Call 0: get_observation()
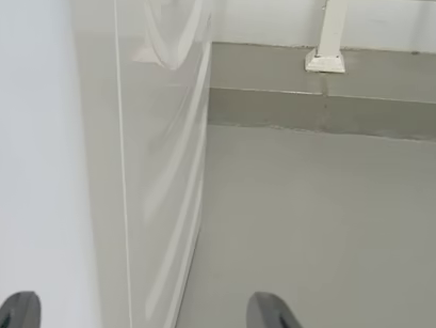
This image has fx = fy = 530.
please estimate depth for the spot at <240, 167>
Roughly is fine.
About 37 inches
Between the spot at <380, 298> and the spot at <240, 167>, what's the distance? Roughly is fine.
About 14 inches
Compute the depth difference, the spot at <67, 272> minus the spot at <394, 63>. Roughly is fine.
About -38 inches
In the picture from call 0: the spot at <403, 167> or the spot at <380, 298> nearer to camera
The spot at <380, 298>
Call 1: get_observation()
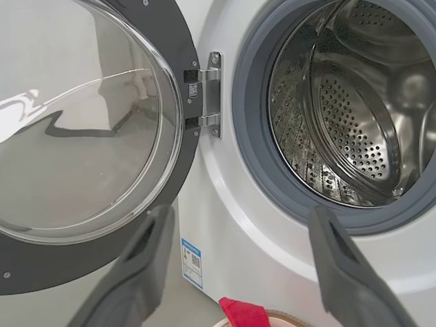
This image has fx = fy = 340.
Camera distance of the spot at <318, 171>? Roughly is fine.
About 32 inches
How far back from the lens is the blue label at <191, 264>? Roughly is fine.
About 30 inches
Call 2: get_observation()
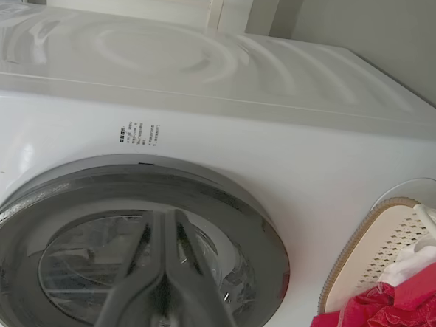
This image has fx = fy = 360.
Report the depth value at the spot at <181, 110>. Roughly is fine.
About 17 inches
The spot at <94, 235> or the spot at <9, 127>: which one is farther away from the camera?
The spot at <94, 235>
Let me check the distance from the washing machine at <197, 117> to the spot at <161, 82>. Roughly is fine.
About 4 inches
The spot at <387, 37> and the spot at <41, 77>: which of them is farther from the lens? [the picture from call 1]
The spot at <387, 37>
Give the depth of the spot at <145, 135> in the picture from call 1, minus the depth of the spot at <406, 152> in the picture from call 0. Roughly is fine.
-20 inches
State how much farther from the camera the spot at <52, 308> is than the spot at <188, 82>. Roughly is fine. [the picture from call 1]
About 8 inches
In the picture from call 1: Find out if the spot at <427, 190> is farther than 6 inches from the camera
Yep
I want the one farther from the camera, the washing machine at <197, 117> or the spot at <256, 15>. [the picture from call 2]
The spot at <256, 15>
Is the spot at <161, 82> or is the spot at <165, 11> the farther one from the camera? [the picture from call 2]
The spot at <165, 11>
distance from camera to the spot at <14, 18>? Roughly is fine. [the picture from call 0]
About 7 inches
